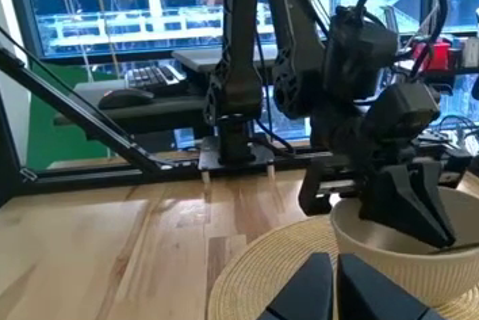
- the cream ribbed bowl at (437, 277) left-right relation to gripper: Right.
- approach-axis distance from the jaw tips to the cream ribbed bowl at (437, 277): 18cm.
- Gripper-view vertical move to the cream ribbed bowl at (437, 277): Down.
